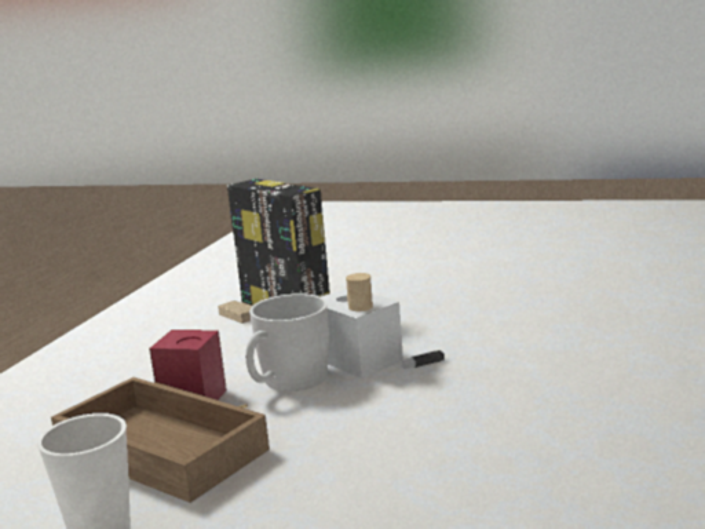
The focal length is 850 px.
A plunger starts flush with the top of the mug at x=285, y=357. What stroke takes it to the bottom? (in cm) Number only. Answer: 8.5
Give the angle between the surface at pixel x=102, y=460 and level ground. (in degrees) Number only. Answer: 84
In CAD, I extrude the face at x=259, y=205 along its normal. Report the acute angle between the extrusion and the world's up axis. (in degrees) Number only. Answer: 90
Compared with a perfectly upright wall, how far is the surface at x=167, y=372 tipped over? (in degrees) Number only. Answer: 0
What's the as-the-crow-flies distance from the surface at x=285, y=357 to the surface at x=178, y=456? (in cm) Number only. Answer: 17.9
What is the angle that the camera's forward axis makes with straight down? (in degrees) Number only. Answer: 73
